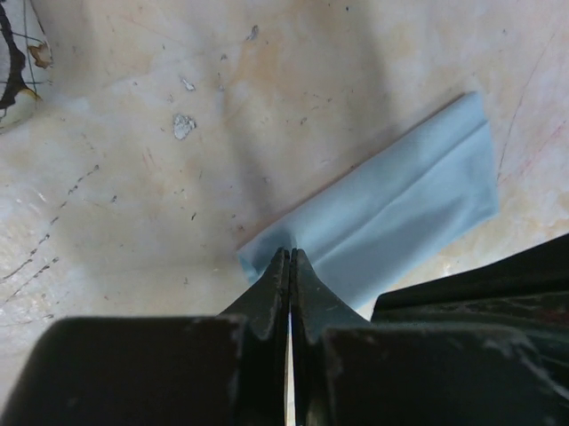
**Question:** How far from the camera would you say the light blue cloth @ (400,204) is? Use centimetres. Reply in plain English.
**Answer:** The light blue cloth @ (400,204) has a depth from the camera of 16.9 centimeters.

**Question:** Is the separation between the tabletop @ (267,89) and the camera under 20 centimeters? Answer yes or no.
**Answer:** yes

**Question:** For this photo, is the point at (324,241) or the point at (119,145) closer to the camera? Reply in plain English.
**Answer:** Of the point at (324,241) and the point at (119,145), the one in front from the camera's view is the point at (119,145).

